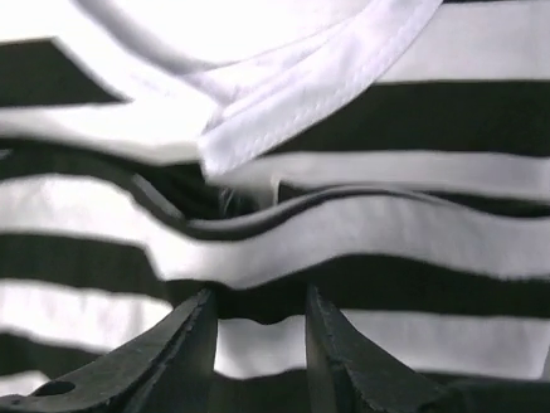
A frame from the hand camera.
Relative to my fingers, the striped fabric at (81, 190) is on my left.
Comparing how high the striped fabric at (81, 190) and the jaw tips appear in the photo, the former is higher.
